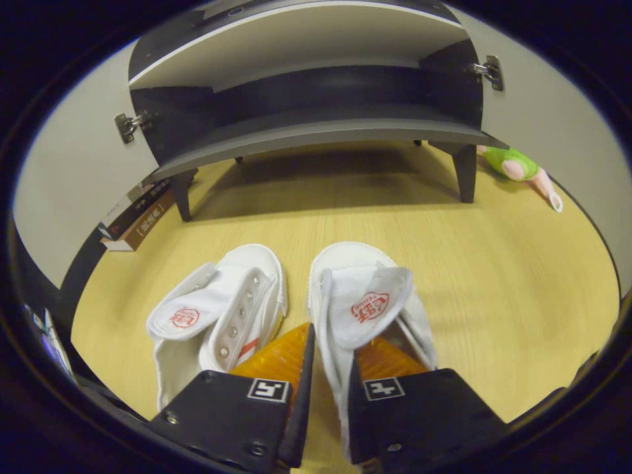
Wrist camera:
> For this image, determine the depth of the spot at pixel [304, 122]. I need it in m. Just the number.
0.233
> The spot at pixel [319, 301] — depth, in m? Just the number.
0.152
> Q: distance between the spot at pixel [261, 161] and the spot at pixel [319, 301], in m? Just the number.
0.422
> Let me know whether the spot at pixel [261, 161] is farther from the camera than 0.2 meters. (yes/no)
yes
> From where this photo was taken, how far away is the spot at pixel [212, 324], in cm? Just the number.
10.8
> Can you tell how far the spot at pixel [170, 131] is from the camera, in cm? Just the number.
25.3
